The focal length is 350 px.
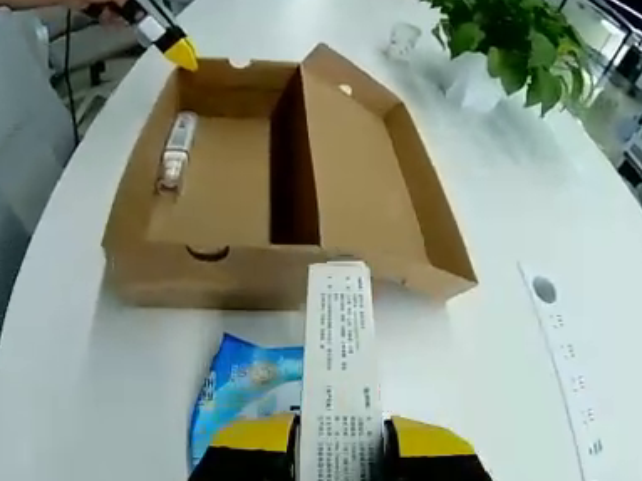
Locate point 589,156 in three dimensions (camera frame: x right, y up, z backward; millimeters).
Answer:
(703, 231, -722)

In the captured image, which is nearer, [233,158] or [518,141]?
[233,158]

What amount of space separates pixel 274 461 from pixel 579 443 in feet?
1.243

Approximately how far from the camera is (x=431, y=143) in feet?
1.719

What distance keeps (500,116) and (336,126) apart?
51.6 cm

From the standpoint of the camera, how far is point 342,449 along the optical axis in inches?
3.81

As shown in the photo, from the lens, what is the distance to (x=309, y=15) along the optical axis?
2.716ft

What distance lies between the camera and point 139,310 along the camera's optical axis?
0.271 m

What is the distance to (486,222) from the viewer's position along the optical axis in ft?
1.433

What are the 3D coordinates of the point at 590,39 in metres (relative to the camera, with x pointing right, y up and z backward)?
(4.433, 3.468, -3.929)

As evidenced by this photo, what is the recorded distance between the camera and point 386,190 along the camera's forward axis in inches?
14.49

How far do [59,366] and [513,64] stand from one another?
73.4 centimetres

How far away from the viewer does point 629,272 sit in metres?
0.464

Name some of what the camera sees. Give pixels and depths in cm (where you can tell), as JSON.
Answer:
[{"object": "paper cup", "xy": [408, 39], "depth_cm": 68.9}, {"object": "blue packet", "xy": [247, 382], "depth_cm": 22.6}, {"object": "shoe box", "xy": [227, 274], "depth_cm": 24.5}, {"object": "bench", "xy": [93, 374], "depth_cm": 22.7}, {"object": "small clear bottle", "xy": [178, 144]}, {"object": "potted plant", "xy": [503, 31], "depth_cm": 47.5}]

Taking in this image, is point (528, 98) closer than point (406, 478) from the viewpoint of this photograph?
No

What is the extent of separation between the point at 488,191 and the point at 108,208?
0.500m

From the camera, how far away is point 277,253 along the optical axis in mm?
233

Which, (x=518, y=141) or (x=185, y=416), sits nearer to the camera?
(x=185, y=416)
